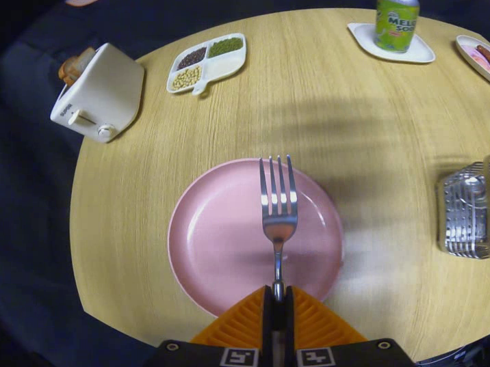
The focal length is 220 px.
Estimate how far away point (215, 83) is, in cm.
31.8
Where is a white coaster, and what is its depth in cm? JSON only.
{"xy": [417, 55], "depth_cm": 24.1}
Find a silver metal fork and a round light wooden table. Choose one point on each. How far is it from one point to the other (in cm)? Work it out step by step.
Silver metal fork: at (278, 208), depth ≈ 17.5 cm
Round light wooden table: at (315, 101), depth ≈ 27.2 cm
Gap in the image plane ≈ 16.7 cm
Depth gap = 27.2 − 17.5 = 9.7 cm
Straight-line distance = √(gap in the image plane² + depth gap²) = √(16.7² + 9.7²) = 19.3 cm
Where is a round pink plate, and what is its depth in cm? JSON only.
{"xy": [219, 239], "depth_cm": 26.2}
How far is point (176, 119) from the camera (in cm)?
32.4
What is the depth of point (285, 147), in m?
0.272
